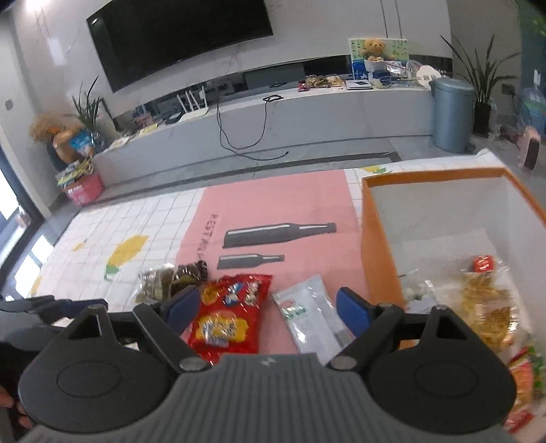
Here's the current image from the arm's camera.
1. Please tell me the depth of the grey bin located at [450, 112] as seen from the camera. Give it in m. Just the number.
1.005
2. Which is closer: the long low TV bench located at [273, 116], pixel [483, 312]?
pixel [483, 312]
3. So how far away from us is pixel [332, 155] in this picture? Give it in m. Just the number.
1.343
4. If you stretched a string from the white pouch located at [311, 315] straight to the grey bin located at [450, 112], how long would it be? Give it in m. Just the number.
1.377
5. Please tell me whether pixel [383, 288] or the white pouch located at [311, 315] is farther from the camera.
white pouch located at [311, 315]
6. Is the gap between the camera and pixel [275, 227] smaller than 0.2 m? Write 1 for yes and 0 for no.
0
